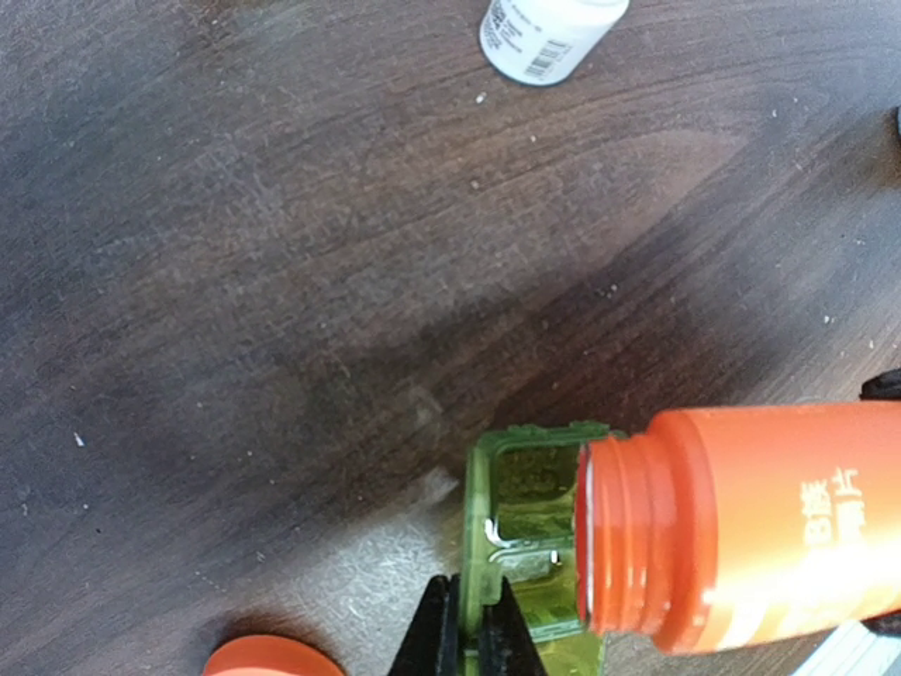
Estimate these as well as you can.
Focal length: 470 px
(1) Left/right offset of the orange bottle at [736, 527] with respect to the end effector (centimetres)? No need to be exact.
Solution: right by 4
